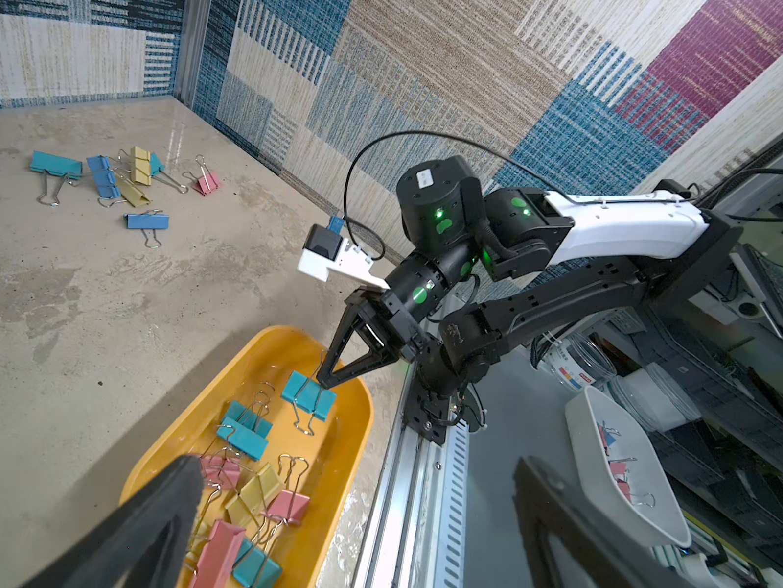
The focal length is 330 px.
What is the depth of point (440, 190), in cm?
29.3
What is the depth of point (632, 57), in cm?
50.3
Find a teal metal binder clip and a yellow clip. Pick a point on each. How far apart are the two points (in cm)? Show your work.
Teal metal binder clip: pixel (303, 393), depth ≈ 33.2 cm
Yellow clip: pixel (143, 156), depth ≈ 50.9 cm
Gap across the image ≈ 40.1 cm
Depth gap = 50.9 − 33.2 = 17.7 cm
Straight-line distance = √(gap across the image² + depth gap²) = √(40.1² + 17.7²) = 43.8 cm
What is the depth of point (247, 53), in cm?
69.8
